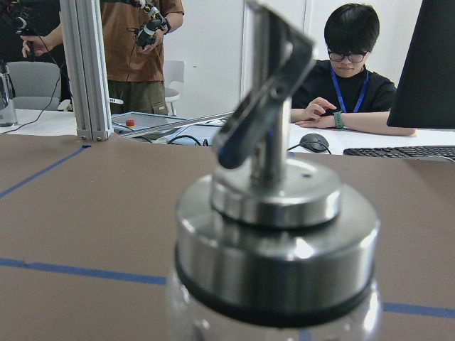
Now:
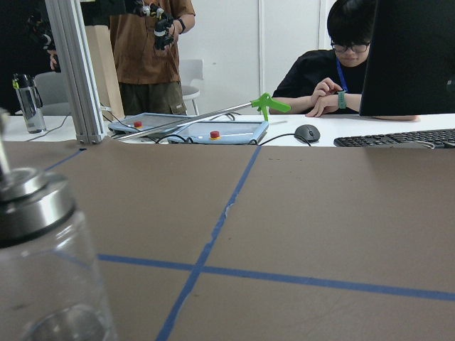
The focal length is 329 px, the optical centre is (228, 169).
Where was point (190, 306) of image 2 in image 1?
out of view
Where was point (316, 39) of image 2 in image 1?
hidden
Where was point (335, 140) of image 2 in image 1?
[344, 151]
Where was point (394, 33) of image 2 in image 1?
[433, 43]
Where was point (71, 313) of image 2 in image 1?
out of view
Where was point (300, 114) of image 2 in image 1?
[297, 123]
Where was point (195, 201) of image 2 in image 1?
hidden
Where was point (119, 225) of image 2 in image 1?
[172, 240]
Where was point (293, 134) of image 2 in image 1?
[299, 142]
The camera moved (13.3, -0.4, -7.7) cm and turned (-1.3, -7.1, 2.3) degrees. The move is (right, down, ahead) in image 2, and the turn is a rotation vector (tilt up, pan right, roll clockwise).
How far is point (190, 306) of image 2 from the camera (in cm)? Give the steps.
Match in image 1: out of view, so can't triangulate
Depth: about 30.3 cm
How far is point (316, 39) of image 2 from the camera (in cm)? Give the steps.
Match in image 1: hidden, so can't triangulate
Depth: about 231.9 cm
